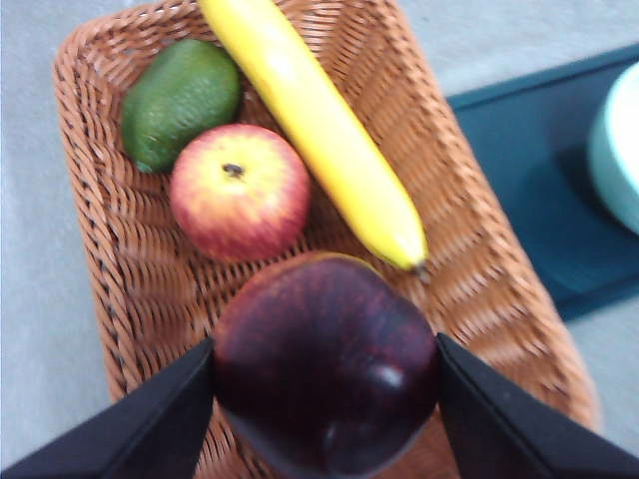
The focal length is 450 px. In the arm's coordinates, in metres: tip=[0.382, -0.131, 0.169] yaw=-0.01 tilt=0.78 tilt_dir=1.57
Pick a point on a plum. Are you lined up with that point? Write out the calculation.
Plum: at (325, 370)
Going straight down, the gripper lands at: (330, 349)
Offset right in the picture ≈ -0.001 m
Offset up in the picture ≈ -0.009 m
Picture right, in the arm's axes = (cos(yaw), sin(yaw)) = (cos(-0.01), sin(-0.01)) = (1.000, -0.010)
Picture up, in the arm's axes = (-sin(yaw), cos(yaw)) = (0.010, 1.000)
Move = offset right × picture right + offset up × picture up = -0.001 × (1.000, -0.010) + (-0.009) × (0.010, 1.000) = (-0.001, -0.009) m
Goal = tip + move = (0.382, -0.131) + (-0.001, -0.009) = (0.381, -0.140) m
Distance to move = √((-0.001)² + (-0.009)²) = 0.009 m
Lined up (within 0.02 m)? 0.009 < 0.02, so yes
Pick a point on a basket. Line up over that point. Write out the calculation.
Basket: at (499, 289)
Going straight down, the gripper lands at: (330, 349)
Offset right in the picture ≈ 0.083 m
Offset up in the picture ≈ 0.046 m
Picture right, in the arm's axes = (cos(yaw), sin(yaw)) = (cos(-0.01), sin(-0.01)) = (1.000, -0.010)
Picture up, in the arm's axes = (-sin(yaw), cos(yaw)) = (0.010, 1.000)
Move = offset right × picture right + offset up × picture up = 0.083 × (1.000, -0.010) + 0.046 × (0.010, 1.000) = (0.083, 0.045) m
Goal = tip + move = (0.382, -0.131) + (0.083, 0.045) = (0.465, -0.086) m
Distance to move = √(0.083² + 0.045²) = 0.094 m
Lined up before moving (within 0.02 m)? 0.094 ≥ 0.02, so no
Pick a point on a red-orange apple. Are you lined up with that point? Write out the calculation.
Red-orange apple: at (241, 189)
Going straight down, the gripper lands at: (330, 349)
Offset right in the picture ≈ -0.042 m
Offset up in the picture ≈ 0.085 m
Picture right, in the arm's axes = (cos(yaw), sin(yaw)) = (cos(-0.01), sin(-0.01)) = (1.000, -0.010)
Picture up, in the arm's axes = (-sin(yaw), cos(yaw)) = (0.010, 1.000)
Move = offset right × picture right + offset up × picture up = -0.042 × (1.000, -0.010) + 0.085 × (0.010, 1.000) = (-0.041, 0.085) m
Goal = tip + move = (0.382, -0.131) + (-0.041, 0.085) = (0.341, -0.046) m
Distance to move = √((-0.041)² + 0.085²) = 0.094 m
Lined up (within 0.02 m)? 0.094 ≥ 0.02, so no
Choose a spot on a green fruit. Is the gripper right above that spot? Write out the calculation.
Green fruit: at (180, 101)
Going straight down, the gripper lands at: (330, 349)
Offset right in the picture ≈ -0.080 m
Offset up in the picture ≈ 0.144 m
Picture right, in the arm's axes = (cos(yaw), sin(yaw)) = (cos(-0.01), sin(-0.01)) = (1.000, -0.010)
Picture up, in the arm's axes = (-sin(yaw), cos(yaw)) = (0.010, 1.000)
Move = offset right × picture right + offset up × picture up = -0.080 × (1.000, -0.010) + 0.144 × (0.010, 1.000) = (-0.079, 0.145) m
Goal = tip + move = (0.382, -0.131) + (-0.079, 0.145) = (0.303, 0.014) m
Distance to move = √((-0.079)² + 0.145²) = 0.165 m
Lined up (within 0.02 m)? 0.165 ≥ 0.02, so no
